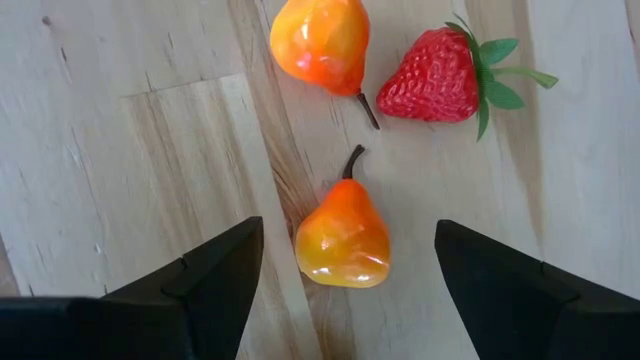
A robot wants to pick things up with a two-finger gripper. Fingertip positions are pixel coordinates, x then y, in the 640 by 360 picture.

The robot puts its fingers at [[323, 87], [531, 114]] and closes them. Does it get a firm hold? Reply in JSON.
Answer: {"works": false, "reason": "blocked"}

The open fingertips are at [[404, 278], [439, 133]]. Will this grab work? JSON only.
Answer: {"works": false, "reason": "finger_hits_object"}

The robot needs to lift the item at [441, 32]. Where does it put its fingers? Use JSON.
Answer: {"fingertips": [[403, 12], [485, 166]]}

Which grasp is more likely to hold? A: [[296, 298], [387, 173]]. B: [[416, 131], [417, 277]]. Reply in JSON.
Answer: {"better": "A", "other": "misses"}

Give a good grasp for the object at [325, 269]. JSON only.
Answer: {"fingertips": [[290, 186], [388, 280]]}

